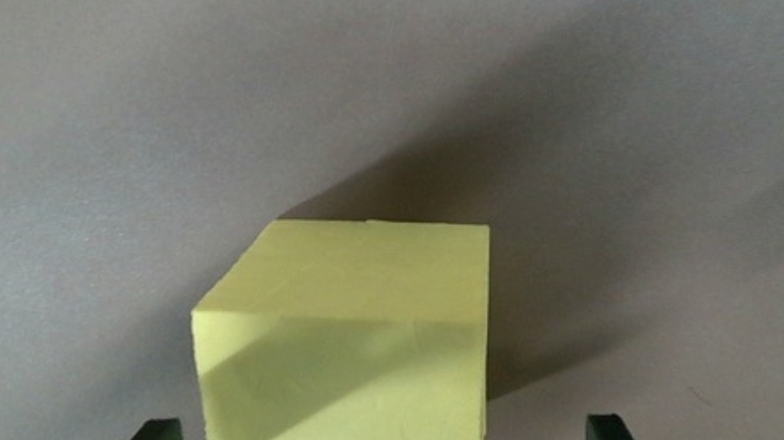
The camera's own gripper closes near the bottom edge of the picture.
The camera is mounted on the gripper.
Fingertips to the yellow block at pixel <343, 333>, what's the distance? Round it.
approximately 3 cm
